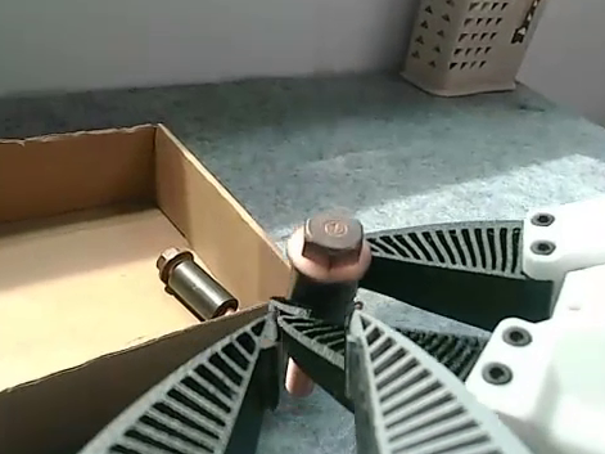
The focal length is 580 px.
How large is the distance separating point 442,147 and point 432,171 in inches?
2.16

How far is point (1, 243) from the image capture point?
31.2 cm

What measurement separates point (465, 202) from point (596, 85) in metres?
0.583

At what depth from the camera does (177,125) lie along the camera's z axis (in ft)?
1.508

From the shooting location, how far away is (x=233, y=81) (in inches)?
21.78

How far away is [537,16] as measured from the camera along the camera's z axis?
658 mm

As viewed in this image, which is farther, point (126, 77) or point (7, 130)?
point (126, 77)

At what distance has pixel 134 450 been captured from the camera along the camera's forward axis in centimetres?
8.9

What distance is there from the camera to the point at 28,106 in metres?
0.438

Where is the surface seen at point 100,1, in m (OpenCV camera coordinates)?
(-0.154, -0.172, 0.451)

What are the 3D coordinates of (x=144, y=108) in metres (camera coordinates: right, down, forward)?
(-0.127, -0.095, 0.471)

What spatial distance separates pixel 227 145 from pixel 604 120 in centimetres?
76.3

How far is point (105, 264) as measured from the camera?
12.33 inches

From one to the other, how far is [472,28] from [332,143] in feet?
0.766

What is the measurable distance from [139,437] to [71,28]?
16.93 inches

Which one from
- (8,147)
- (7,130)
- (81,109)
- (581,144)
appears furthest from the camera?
(581,144)

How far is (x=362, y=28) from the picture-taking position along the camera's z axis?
24.32 inches

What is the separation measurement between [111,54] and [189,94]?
70 mm

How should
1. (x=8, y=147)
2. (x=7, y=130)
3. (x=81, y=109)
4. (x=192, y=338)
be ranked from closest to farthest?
(x=192, y=338), (x=8, y=147), (x=7, y=130), (x=81, y=109)

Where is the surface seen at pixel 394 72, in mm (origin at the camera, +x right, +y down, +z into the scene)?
(106, -176, 665)

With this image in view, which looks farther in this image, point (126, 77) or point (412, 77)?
point (412, 77)

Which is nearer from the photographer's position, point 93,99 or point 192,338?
point 192,338

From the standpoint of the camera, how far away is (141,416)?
0.095 meters
